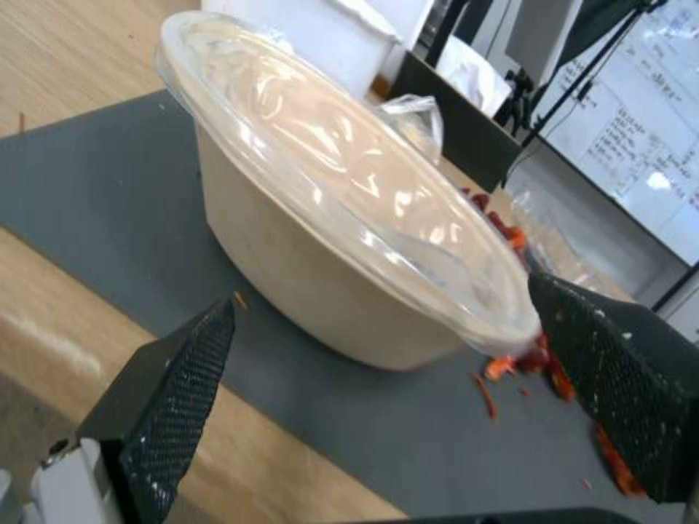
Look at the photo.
Input: Pixel (535, 160) — depth? Answer in centimeters. Format: JSON
Output: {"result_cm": 252.7}
Input: How much farther than pixel (120, 446) is pixel (444, 247) from the camera? Answer in centimeters. Format: JSON
Output: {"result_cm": 16.1}
Input: Of pixel (614, 148) and pixel (433, 216), which is a longer way from the camera? Format: JSON
Output: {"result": "pixel (614, 148)"}
Input: Which one's nearer, pixel (665, 135) or pixel (630, 312)? Format: JSON
Output: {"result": "pixel (630, 312)"}
